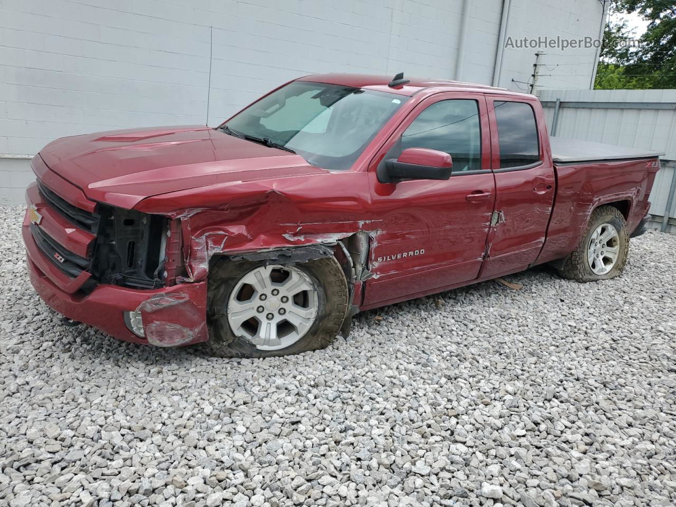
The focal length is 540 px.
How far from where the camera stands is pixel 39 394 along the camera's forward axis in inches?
113

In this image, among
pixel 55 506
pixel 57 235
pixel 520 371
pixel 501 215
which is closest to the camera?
pixel 55 506

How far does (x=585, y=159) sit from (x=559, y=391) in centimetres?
256

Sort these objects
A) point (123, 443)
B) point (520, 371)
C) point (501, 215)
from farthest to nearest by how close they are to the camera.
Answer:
point (501, 215) > point (520, 371) > point (123, 443)

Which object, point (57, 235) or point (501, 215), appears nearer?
point (57, 235)

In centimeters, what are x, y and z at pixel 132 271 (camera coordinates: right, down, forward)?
(-113, 10, 296)

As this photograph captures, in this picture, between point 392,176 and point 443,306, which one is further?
point 443,306

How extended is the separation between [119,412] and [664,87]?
103 feet

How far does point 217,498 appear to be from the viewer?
90.4 inches

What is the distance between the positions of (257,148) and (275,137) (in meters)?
0.37

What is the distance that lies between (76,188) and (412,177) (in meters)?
1.98

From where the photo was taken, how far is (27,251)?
3.47 metres

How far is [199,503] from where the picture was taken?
2.27 metres

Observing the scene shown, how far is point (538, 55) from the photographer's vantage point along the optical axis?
12.2 m

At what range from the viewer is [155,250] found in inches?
116

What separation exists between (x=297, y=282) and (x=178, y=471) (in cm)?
134

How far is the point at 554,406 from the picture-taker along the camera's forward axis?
326 centimetres

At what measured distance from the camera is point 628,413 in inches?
128

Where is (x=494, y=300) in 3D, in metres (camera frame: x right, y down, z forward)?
(1.44, 0.43, 4.98)

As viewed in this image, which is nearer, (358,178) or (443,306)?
(358,178)

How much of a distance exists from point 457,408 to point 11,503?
7.29 feet

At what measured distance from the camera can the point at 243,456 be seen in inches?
101

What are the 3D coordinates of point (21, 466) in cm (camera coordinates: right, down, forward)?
(-138, 93, 236)
